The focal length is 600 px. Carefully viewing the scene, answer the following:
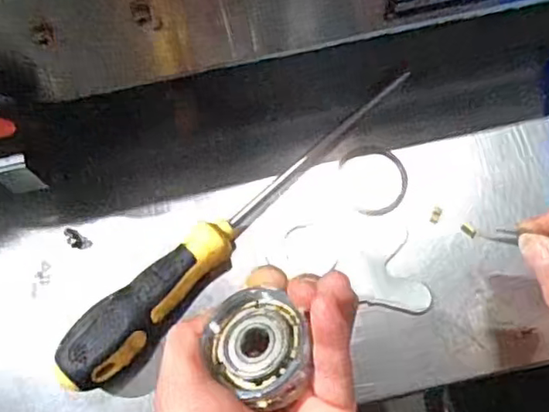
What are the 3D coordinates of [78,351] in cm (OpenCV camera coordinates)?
(-9.5, 7.0, 29.3)

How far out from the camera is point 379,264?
1.088 ft

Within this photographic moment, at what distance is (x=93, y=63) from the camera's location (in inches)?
14.08

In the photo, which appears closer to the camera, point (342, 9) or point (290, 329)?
point (290, 329)

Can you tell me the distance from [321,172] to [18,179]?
0.163 metres

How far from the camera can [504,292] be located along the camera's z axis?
0.326 m

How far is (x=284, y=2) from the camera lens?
0.399 m

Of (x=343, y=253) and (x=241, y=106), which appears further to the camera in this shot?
(x=241, y=106)

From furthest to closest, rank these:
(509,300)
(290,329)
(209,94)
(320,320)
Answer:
(209,94) → (509,300) → (290,329) → (320,320)

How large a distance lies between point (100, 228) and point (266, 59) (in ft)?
0.479

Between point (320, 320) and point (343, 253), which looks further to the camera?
point (343, 253)

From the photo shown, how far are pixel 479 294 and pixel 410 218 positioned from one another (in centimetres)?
5.4

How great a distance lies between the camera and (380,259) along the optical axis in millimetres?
332

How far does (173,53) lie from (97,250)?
131 mm

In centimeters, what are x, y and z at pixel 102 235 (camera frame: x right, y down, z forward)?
(-9.9, 1.7, 34.4)

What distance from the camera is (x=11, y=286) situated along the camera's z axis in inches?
12.80

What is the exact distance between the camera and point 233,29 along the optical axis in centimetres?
39.4

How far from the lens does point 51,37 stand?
349 mm

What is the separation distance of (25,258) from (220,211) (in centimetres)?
11.2

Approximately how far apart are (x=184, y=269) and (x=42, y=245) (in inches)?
3.44

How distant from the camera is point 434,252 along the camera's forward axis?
333mm

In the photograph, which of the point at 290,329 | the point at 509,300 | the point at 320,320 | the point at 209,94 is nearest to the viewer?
the point at 320,320

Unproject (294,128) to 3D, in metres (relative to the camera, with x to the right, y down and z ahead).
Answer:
(0.013, -0.050, 0.388)
